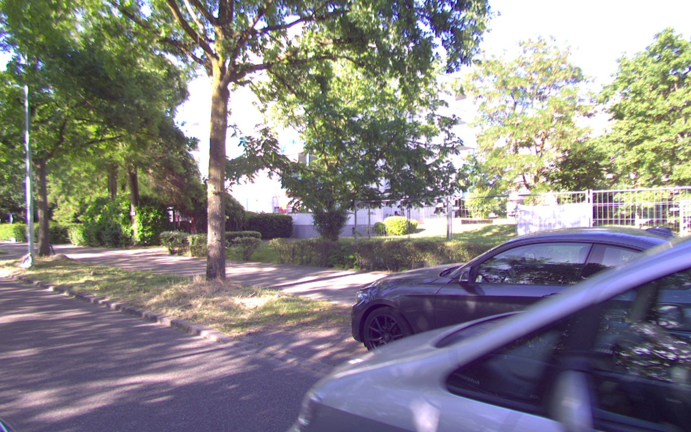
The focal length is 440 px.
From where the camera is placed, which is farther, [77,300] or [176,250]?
[176,250]

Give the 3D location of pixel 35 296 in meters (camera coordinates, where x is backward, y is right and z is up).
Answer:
(-10.43, -7.24, -1.82)

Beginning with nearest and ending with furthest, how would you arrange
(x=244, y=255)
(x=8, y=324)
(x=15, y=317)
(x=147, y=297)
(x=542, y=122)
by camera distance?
(x=8, y=324) < (x=15, y=317) < (x=147, y=297) < (x=244, y=255) < (x=542, y=122)

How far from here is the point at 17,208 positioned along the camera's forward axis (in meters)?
72.2

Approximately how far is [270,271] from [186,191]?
42.7 feet

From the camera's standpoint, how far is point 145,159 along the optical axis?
2353 cm

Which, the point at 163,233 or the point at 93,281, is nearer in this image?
the point at 93,281

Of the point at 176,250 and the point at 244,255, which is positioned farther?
the point at 176,250

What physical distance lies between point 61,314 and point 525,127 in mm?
24484

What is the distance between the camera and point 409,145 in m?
17.5

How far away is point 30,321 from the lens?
7470mm

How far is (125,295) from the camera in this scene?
948 centimetres

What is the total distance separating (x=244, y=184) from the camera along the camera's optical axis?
2061 cm

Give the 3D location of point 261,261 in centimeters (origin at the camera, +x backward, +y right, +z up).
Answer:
(-1678, -320, -171)

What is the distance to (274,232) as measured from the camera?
30.2m

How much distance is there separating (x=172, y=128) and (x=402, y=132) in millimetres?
11864

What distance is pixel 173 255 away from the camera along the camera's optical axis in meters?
20.9

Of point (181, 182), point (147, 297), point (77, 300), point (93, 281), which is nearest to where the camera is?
point (147, 297)

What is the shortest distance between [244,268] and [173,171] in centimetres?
1114

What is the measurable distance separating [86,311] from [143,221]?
1755 cm

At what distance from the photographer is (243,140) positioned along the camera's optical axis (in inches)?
647

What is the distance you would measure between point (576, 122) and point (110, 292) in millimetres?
22897

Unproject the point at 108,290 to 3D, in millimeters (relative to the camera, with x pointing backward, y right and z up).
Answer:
(-10670, -5697, -1746)
